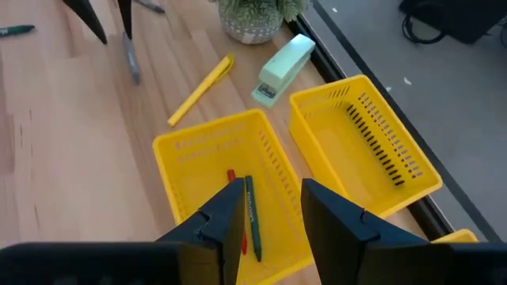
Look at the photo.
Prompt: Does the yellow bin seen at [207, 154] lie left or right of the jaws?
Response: Left

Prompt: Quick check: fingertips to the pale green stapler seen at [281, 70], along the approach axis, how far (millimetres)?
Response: 219 mm

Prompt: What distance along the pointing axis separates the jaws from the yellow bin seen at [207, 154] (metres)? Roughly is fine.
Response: 0.17 m

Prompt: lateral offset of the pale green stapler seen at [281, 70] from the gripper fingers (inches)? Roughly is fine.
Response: Right 1 in

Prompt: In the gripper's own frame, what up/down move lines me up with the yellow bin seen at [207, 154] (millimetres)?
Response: Down 56 mm

